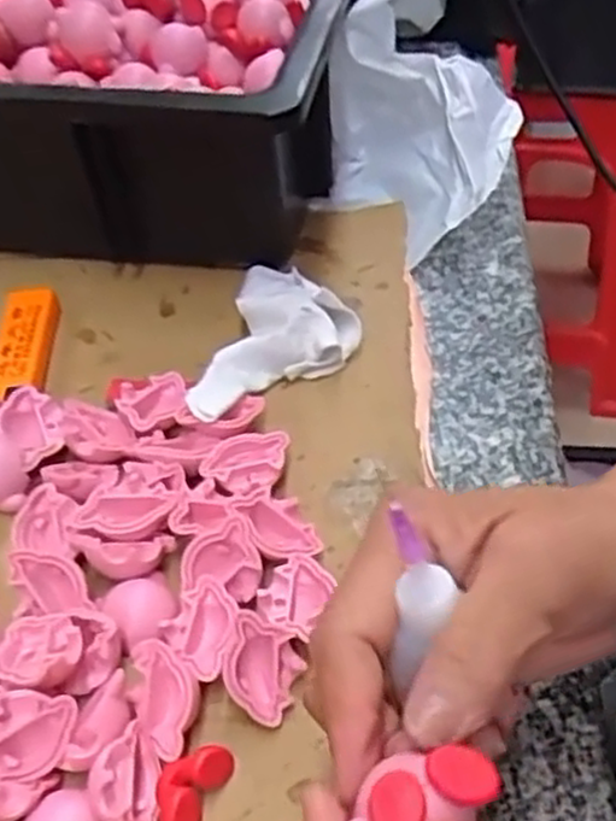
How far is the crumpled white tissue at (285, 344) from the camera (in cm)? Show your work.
Opposite edges: (291, 268), (217, 419)
Physical size ≈ 7.5 cm
Size in pixels = √((291 − 217)² + (419 − 268)²) = 168 px
Focal length ≈ 890 px
Depth = focal length × physical size / size in pixels = 890 × 7.5 / 168 = 39.7 cm
